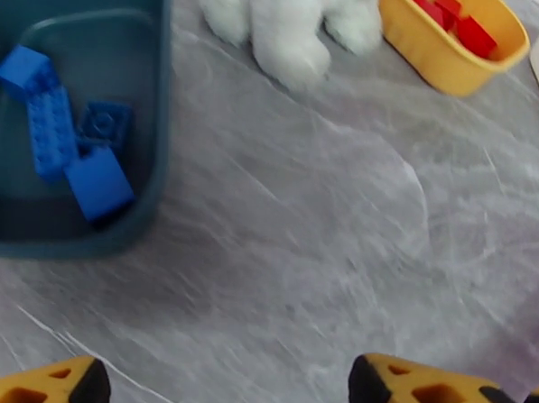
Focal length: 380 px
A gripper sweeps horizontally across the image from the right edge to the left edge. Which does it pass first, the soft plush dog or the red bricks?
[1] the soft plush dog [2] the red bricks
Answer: [2]
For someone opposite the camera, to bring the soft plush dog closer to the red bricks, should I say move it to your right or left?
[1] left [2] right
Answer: [1]
